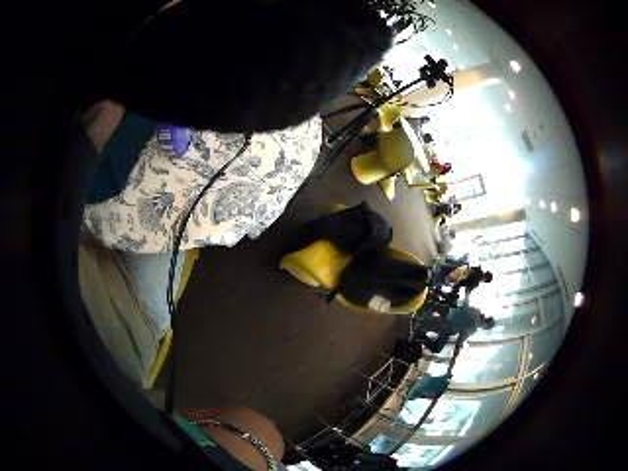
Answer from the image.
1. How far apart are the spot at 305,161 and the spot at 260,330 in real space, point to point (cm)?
100.1cm
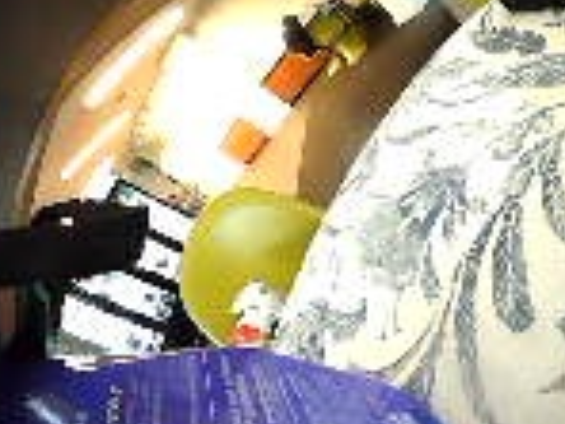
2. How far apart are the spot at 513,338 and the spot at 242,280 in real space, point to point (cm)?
56.2cm
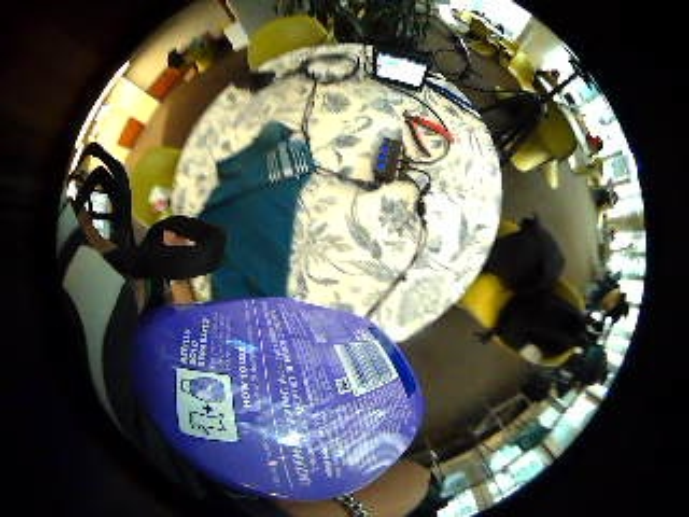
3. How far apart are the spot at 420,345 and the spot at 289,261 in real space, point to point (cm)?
121.6cm
